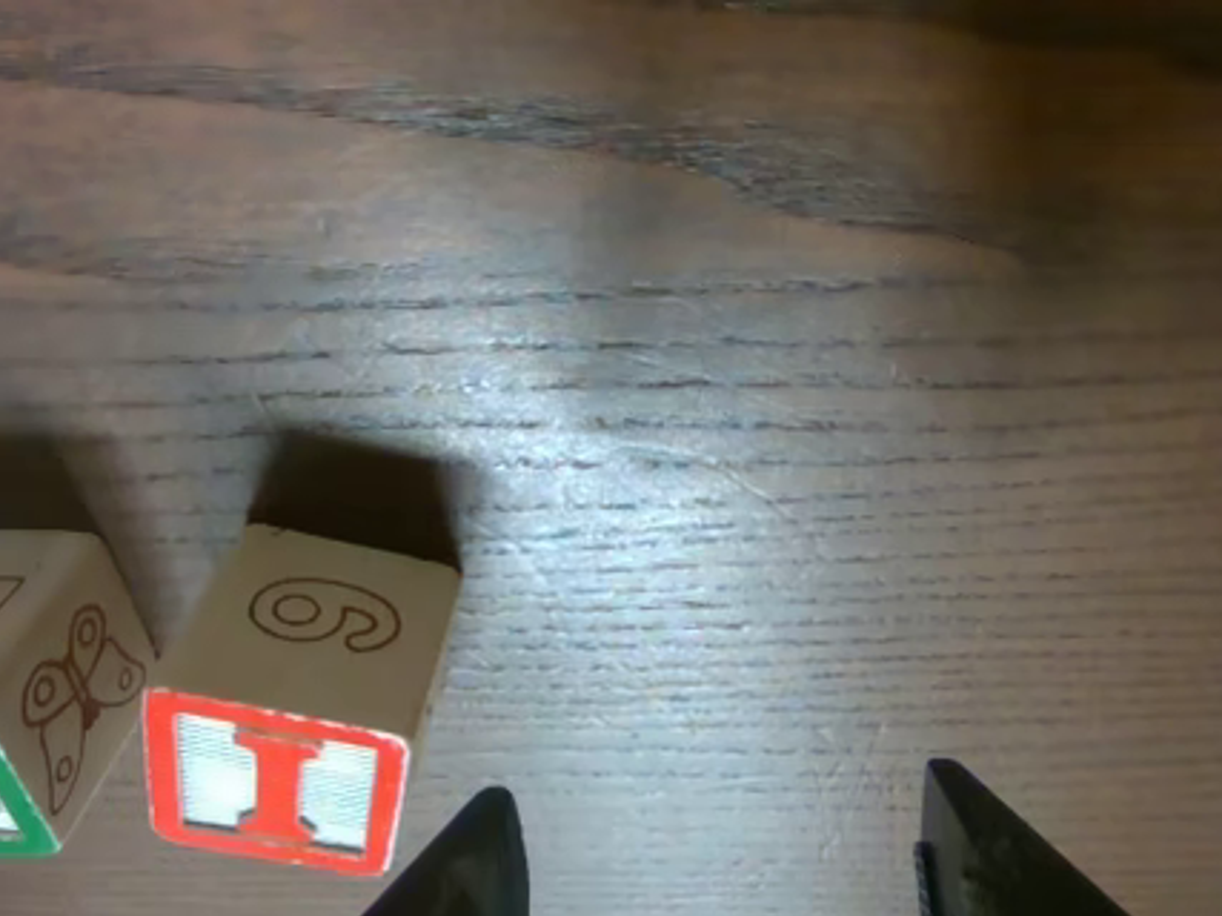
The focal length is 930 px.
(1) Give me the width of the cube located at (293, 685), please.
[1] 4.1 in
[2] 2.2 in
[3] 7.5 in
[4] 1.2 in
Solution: 4
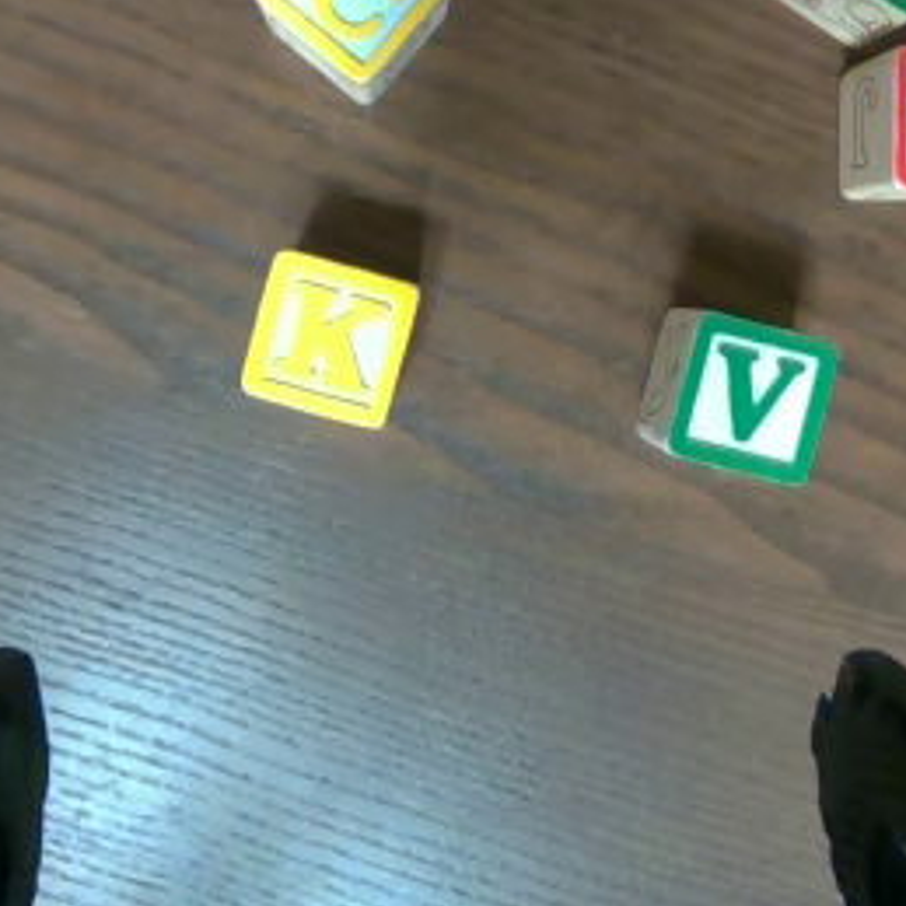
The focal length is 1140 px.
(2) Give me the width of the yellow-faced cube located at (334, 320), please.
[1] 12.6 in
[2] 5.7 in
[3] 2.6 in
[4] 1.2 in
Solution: 4
